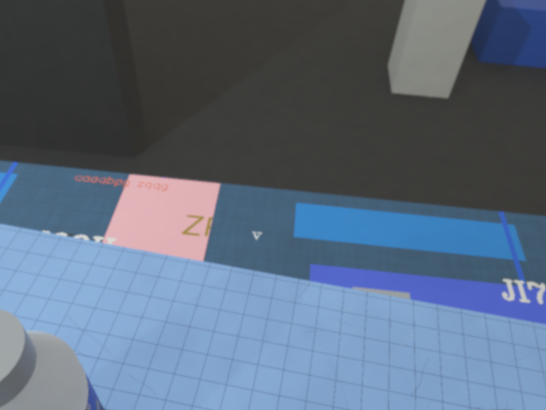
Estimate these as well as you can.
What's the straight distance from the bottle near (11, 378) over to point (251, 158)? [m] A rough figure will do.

Approximately 1.5 metres.

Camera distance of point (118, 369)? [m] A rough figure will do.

Approximately 0.3 metres.

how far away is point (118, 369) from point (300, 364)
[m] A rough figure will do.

Approximately 0.1 metres.

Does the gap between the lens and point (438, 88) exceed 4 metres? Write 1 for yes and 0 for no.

0

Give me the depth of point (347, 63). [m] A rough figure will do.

Approximately 2.1 metres.

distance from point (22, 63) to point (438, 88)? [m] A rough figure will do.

Approximately 1.5 metres.

